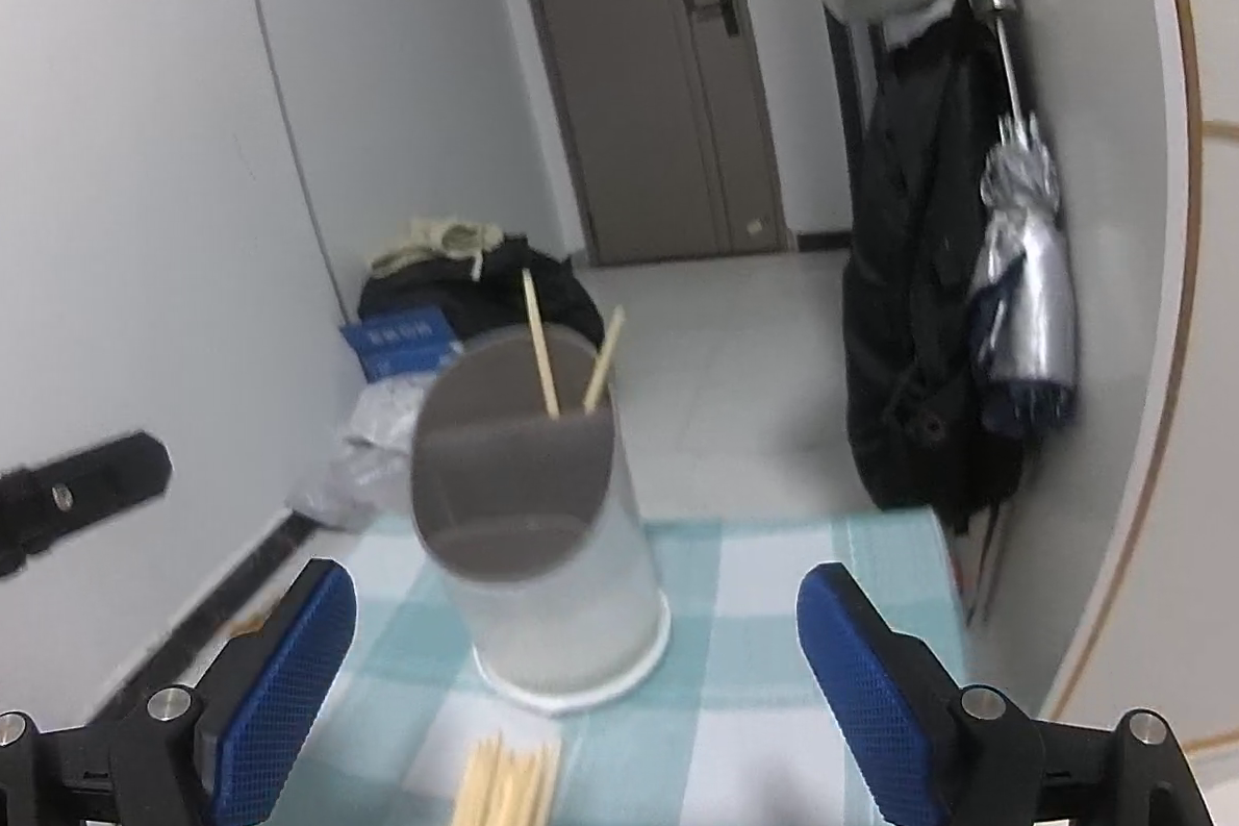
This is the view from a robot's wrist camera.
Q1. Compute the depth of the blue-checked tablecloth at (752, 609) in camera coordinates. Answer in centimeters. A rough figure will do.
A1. Approximately 35 centimeters

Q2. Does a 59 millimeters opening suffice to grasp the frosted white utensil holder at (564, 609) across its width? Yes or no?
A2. No

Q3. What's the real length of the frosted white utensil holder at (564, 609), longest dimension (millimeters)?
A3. Approximately 205 millimeters

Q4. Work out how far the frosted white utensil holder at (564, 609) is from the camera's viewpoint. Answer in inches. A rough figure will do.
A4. Approximately 11 inches

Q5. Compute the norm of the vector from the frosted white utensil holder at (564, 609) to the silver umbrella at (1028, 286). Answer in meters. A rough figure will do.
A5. Approximately 0.36 meters

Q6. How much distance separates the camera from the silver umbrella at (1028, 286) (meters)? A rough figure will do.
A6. Approximately 0.35 meters

